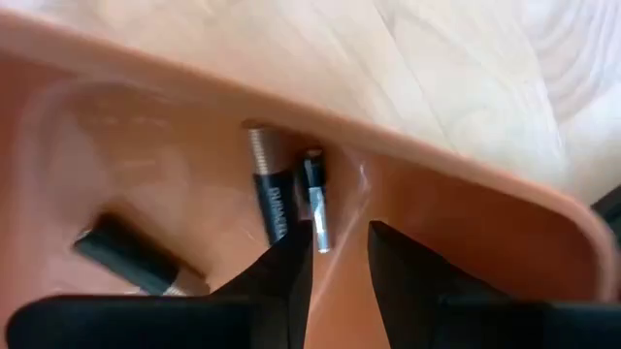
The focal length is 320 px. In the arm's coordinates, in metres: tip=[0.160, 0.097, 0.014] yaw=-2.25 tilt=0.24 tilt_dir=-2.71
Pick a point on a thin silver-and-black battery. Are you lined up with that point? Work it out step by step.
Thin silver-and-black battery: at (314, 198)
Where the gripper would land: (323, 190)
Error right in the image ≈ -0.004 m
Error up in the image ≈ -0.003 m
Image right, in the arm's axes = (cos(yaw), sin(yaw)) = (cos(-2.25), sin(-2.25)) = (-0.628, -0.778)
Image up, in the arm's axes = (-sin(yaw), cos(yaw)) = (0.778, -0.628)
Move = error right × image right + error up × image up = -0.004 × (-0.628, -0.778) + (-0.003) × (0.778, -0.628) = (0.000, 0.005) m
New position = tip + move = (0.160, 0.097) + (0.000, 0.005) = (0.160, 0.102) m
Distance to move = √(0.000² + 0.005²) = 0.005 m
Lined up (within 0.02 m)? 0.005 < 0.02, so yes
